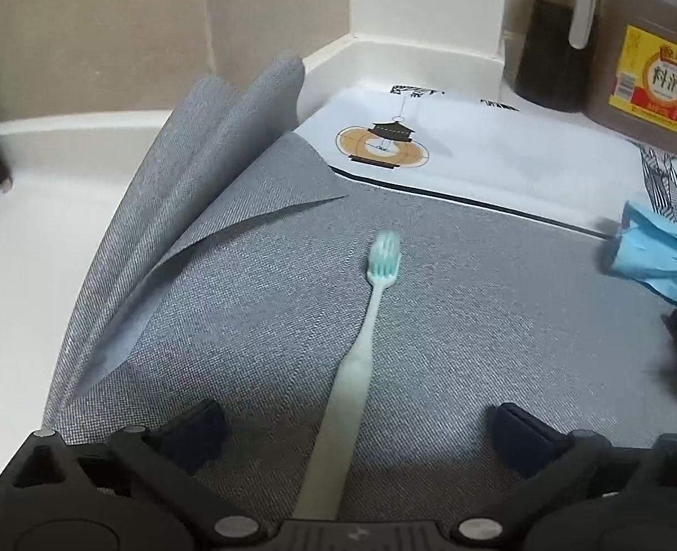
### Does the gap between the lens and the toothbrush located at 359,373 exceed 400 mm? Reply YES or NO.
NO

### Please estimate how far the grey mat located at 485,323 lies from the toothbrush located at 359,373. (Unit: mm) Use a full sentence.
As the crow flies, the grey mat located at 485,323 to the toothbrush located at 359,373 is 64 mm.

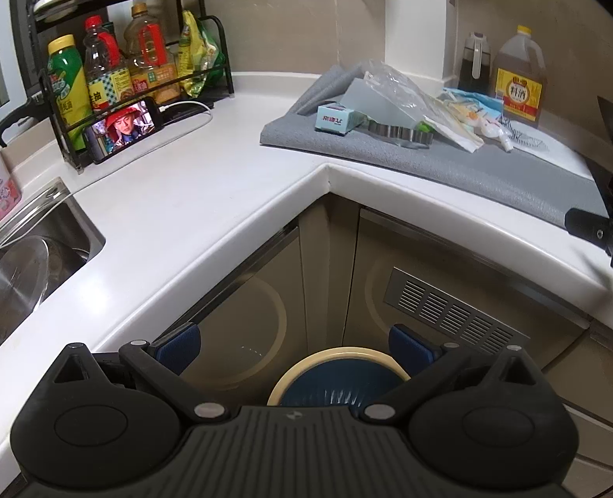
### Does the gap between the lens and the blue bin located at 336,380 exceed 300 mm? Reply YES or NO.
YES

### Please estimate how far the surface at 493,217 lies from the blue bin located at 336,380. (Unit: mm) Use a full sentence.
As the crow flies, the surface at 493,217 to the blue bin located at 336,380 is 429 mm.

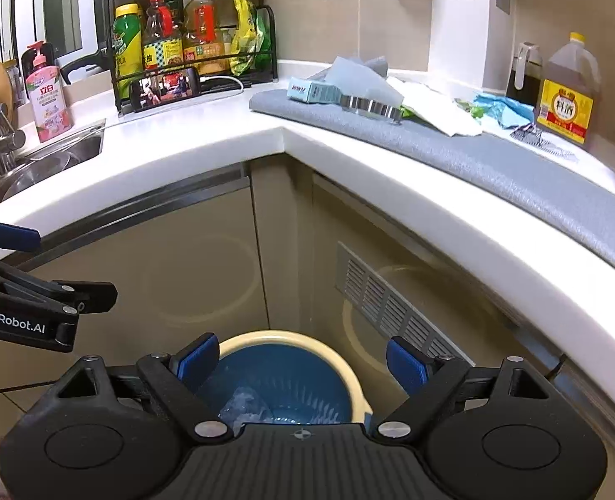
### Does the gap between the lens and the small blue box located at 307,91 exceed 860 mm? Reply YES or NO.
NO

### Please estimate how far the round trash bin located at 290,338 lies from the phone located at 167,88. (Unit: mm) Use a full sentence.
As the crow flies, the round trash bin located at 290,338 to the phone located at 167,88 is 597 mm.

